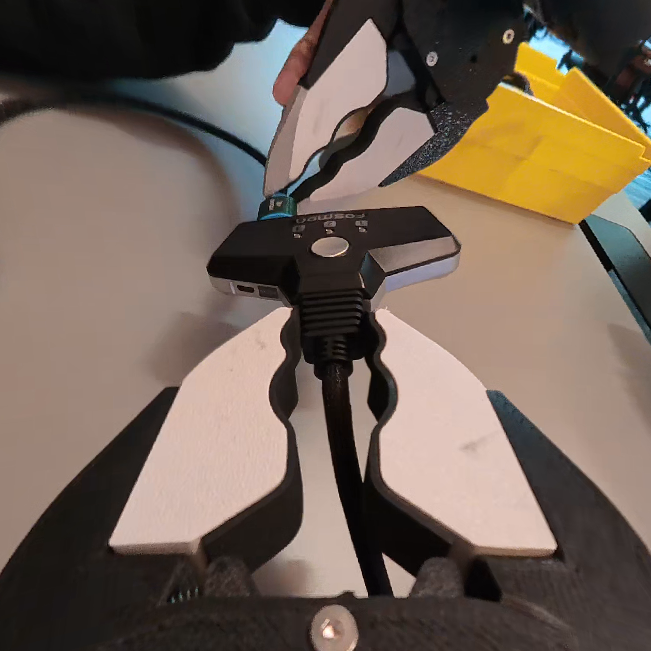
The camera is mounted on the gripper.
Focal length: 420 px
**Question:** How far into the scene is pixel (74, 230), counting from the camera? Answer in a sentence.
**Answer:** From where the picture was taken, pixel (74, 230) is about 23.4 centimetres away.

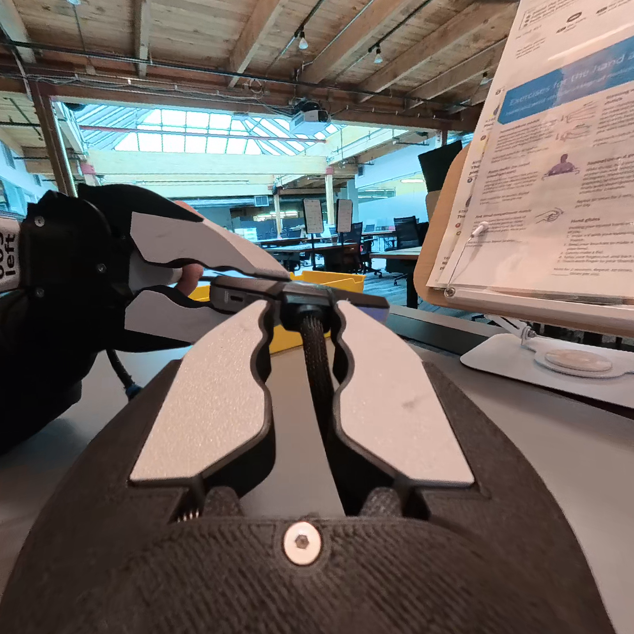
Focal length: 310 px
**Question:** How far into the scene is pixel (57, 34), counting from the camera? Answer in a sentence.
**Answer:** From where the picture was taken, pixel (57, 34) is about 369.2 centimetres away.

